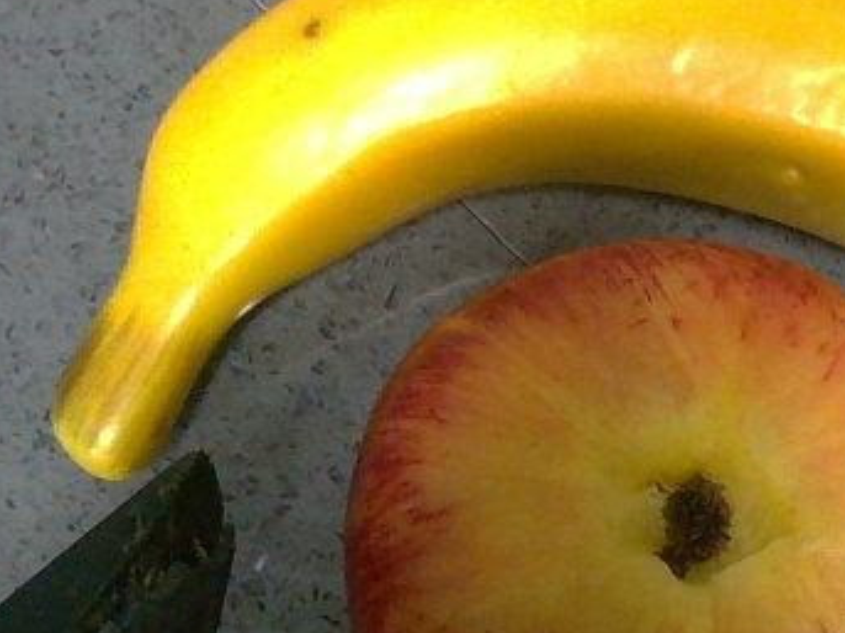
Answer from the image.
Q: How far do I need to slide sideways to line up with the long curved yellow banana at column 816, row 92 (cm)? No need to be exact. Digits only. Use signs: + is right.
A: +3
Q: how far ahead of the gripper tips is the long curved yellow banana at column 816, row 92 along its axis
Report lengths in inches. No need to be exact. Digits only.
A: 2
